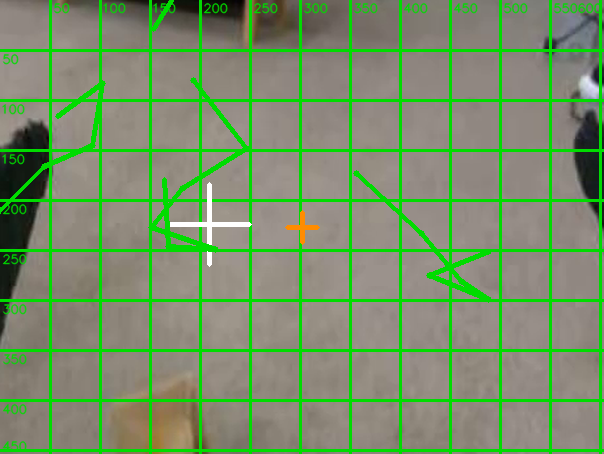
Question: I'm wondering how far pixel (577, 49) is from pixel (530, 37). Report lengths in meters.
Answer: 0.18 metres

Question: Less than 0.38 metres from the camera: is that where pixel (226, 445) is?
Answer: no

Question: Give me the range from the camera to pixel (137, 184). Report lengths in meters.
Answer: 1.09 metres

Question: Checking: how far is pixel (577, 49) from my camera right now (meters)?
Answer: 1.70 metres

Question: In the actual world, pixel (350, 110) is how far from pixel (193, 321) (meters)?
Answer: 0.68 metres

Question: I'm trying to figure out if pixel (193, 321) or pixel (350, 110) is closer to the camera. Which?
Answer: pixel (193, 321)

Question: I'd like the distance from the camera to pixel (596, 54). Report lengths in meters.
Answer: 1.75 metres

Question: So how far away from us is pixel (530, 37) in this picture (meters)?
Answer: 1.86 metres

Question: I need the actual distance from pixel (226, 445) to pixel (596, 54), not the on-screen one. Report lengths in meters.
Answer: 1.48 metres

